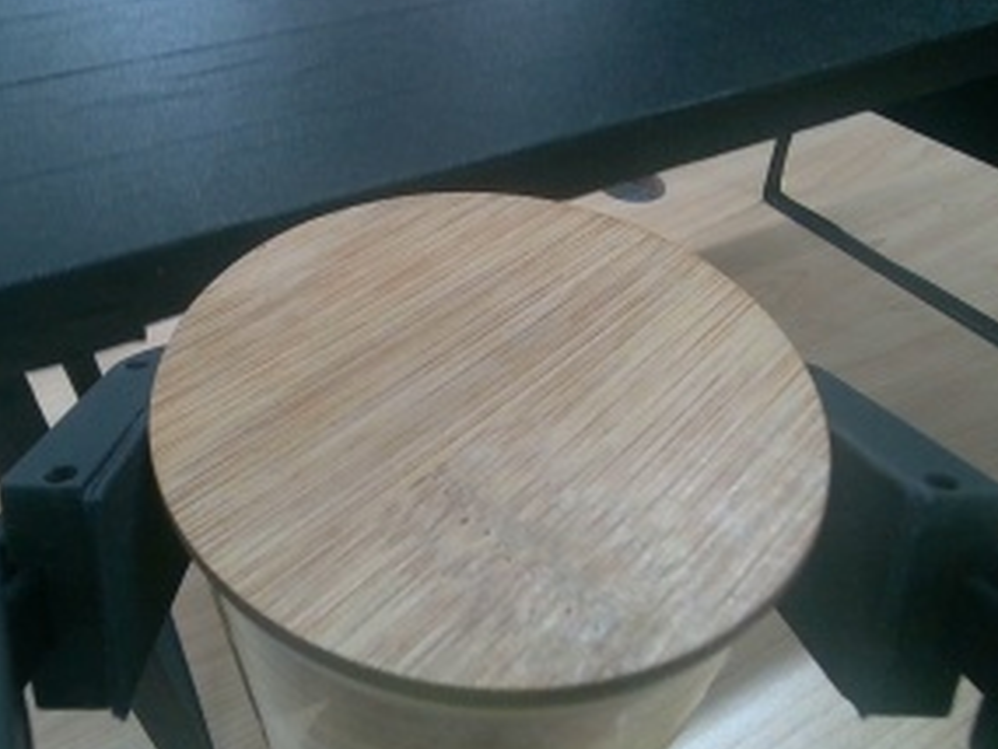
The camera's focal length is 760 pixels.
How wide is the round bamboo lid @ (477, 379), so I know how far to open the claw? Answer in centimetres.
About 5.4 cm, judging by the image.
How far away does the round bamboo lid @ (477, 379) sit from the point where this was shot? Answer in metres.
0.066 m from the camera.
